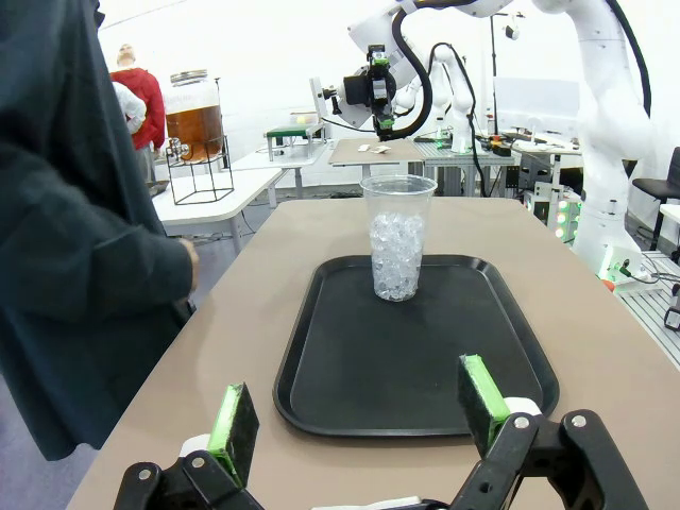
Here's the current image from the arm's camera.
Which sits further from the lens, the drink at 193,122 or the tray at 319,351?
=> The drink.
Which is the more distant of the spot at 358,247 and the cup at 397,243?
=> The spot at 358,247.
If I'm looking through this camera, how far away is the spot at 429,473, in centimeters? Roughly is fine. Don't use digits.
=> Twenty-six centimetres.
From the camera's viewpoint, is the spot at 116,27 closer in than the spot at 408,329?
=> No.
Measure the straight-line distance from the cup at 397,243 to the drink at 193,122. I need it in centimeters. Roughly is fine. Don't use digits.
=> Seventy-seven centimetres.
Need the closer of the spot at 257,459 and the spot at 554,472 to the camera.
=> The spot at 554,472.
